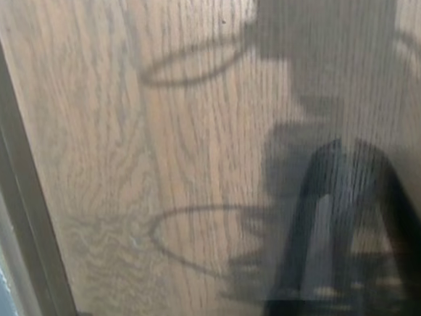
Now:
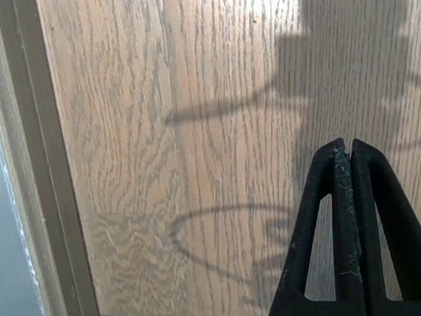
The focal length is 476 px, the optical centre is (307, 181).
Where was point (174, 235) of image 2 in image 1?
[148, 234]
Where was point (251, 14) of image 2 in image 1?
[219, 14]
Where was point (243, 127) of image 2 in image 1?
[215, 128]
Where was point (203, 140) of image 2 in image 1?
[174, 142]
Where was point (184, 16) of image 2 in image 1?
[149, 16]
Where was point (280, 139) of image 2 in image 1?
[253, 140]
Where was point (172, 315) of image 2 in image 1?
[150, 310]
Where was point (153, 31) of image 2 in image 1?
[118, 32]
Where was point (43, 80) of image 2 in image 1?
[2, 84]
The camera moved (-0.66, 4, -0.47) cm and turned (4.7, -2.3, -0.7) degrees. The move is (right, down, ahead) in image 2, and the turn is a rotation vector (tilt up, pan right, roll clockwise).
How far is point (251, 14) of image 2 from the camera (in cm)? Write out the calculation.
In image 1: (219, 14)
Lens distortion: small
Without the rotation = (219, 14) rotated by (-4.7, 2.3, 0.7) degrees = (242, 57)
Disparity in y = 57 - 14 = 43 px
Pixels from centre = 57 - 181 = -124 px
Depth = (focal length × move down - pixels from centre × move ahead) / disparity = (476 × 4 - (-124) × (-0.47)) / 43 = (1904 - 58.28) / 43 = 1845.72 / 43 = 42.9 cm
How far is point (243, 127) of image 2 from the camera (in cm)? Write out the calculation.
In image 1: (215, 128)
Lens distortion: small
Without the rotation = (215, 128) rotated by (-4.7, 2.3, 0.7) degrees = (236, 167)
Disparity in y = 167 - 127 = 40 px
Pixels from centre = 167 - 181 = -14 px
Depth = (focal length × move down - pixels from centre × move ahead) / disparity = (476 × 4 - (-14) × (-0.47)) / 40 = (1904 - 6.58) / 40 = 1897.42 / 40 = 47.4 cm
